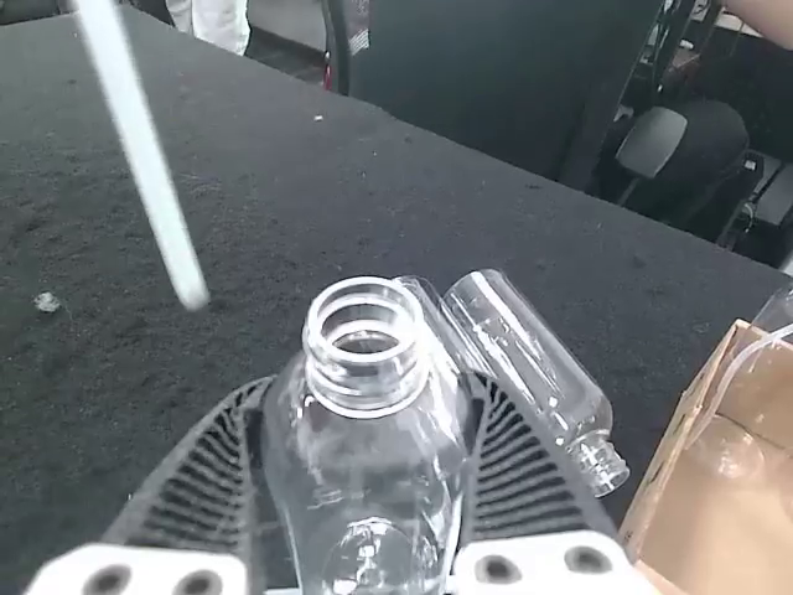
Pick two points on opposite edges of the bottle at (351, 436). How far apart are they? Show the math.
Real size ≈ 3.8 cm
Edges: (268, 436), (462, 436)
Apparent size = 462 − 268 = 194 px
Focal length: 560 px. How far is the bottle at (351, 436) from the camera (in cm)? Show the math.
Distance = focal length × real size / apparent size = 560 × 3.8 / 194 = 11.0 cm
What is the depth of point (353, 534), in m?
0.110
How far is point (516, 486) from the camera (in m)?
0.092
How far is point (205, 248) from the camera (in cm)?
30.8
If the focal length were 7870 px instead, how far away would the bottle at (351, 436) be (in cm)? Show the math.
Distance = focal length × real size / apparent size = 7870 × 3.8 / 194 = 154.2 cm
